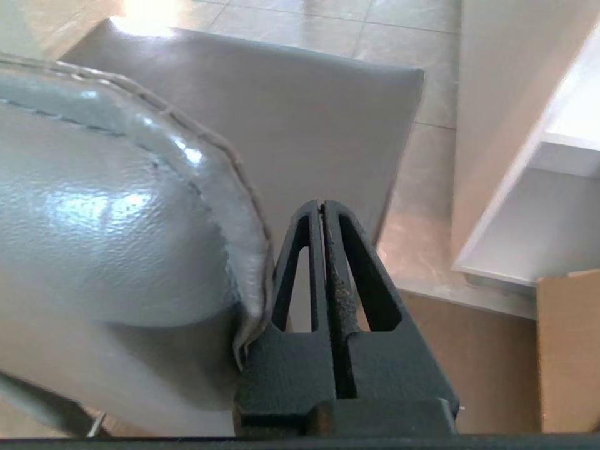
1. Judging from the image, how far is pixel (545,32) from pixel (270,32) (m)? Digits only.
1.136
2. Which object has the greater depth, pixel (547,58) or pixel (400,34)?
pixel (400,34)
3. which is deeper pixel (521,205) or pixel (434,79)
pixel (434,79)
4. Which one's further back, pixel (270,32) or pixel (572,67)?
pixel (270,32)
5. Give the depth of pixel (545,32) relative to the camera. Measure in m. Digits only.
0.592
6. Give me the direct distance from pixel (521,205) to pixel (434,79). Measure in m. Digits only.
0.642
